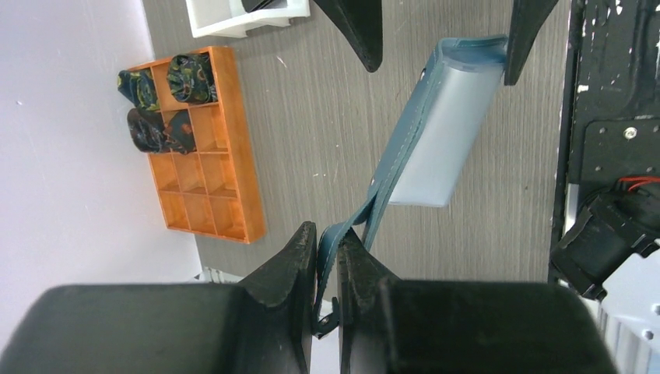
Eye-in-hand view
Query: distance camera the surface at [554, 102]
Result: I'd say 36.2 centimetres.
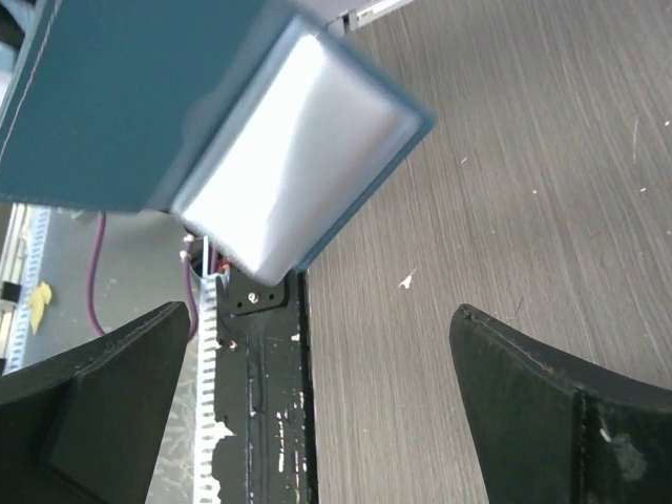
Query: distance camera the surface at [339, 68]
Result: I'd say 15.9 centimetres.
